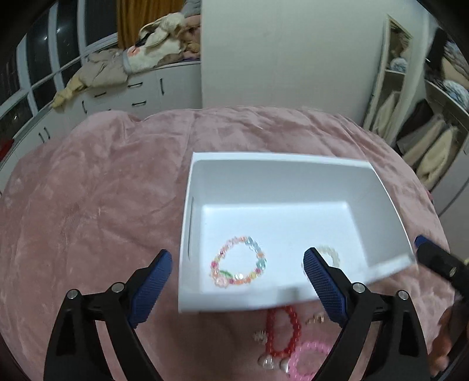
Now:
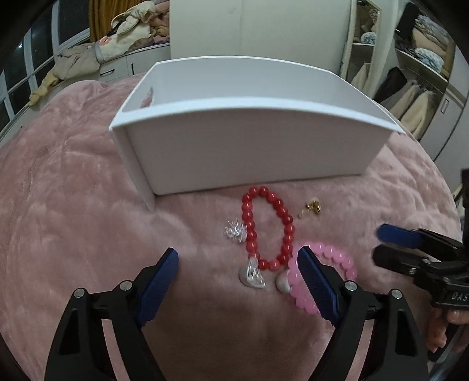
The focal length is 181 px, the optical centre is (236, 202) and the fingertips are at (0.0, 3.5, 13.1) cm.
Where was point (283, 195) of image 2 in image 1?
[298, 310]
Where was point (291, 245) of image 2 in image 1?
[295, 344]
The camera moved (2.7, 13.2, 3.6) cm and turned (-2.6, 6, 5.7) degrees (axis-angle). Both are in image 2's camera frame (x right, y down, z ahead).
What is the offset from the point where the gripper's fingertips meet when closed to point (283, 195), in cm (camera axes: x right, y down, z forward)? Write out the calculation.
Match in image 1: (298, 310)
Lens distortion: too large to triangulate
Depth by eye ≈ 18.0 cm
Right of the camera = (x − centre x) × depth / focal length = (283 − 236) × 18.0 / 181 = 4.7 cm
Down from the camera = (y − centre y) × depth / focal length = (195 − 202) × 18.0 / 181 = -0.7 cm
From the fingertips = (right, down, depth) − fingertips = (4.7, -0.7, 18.0) − (0.0, 3.5, 13.1) = (4.7, -4.2, 4.9) cm
Between the fingers? no
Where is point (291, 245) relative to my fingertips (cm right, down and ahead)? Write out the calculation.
Match in image 1: (295, 344)
Lens distortion: too large to triangulate
Depth by eye ≈ 15.3 cm
Right of the camera ≈ 4.9 cm
Down from the camera ≈ 3.8 cm
From the fingertips = (right, down, depth) − fingertips = (4.9, 3.8, 15.3) − (0.0, 3.5, 13.1) = (4.9, 0.3, 2.2) cm
Between the fingers? no
